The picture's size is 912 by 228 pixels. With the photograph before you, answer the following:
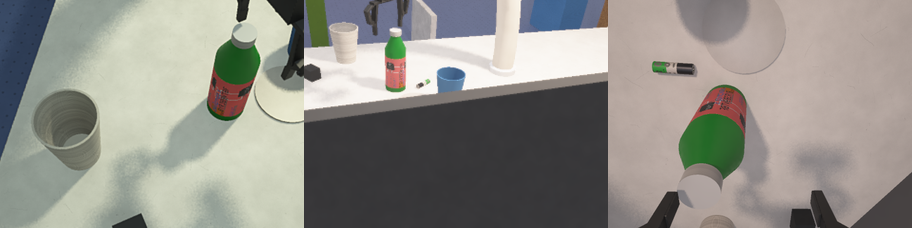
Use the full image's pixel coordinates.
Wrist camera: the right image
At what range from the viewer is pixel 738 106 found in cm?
25.5

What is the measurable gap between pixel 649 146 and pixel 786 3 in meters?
0.28

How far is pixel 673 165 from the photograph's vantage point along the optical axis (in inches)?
13.93

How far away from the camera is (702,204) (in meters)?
0.16

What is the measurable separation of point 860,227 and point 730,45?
609mm

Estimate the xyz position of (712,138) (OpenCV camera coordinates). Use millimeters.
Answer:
(-38, 20, 182)

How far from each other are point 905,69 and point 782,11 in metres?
0.19

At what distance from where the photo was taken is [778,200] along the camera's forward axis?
0.39 meters

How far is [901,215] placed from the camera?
0.54m

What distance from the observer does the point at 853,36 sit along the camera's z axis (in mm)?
291

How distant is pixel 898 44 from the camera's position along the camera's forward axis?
0.30 m

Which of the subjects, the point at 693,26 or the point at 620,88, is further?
the point at 620,88

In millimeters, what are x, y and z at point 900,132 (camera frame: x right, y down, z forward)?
(218, 29, 347)

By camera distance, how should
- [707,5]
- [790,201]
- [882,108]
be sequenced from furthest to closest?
[790,201]
[882,108]
[707,5]

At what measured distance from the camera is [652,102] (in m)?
0.31

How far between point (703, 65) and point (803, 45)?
0.14 meters

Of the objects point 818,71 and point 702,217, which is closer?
point 818,71

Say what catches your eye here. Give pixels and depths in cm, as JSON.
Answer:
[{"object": "coaster", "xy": [743, 33], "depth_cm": 28.1}, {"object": "bottle", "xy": [712, 146], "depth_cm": 17.6}, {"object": "block", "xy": [802, 218], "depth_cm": 37.7}, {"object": "battery", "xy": [673, 67], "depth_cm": 28.3}]
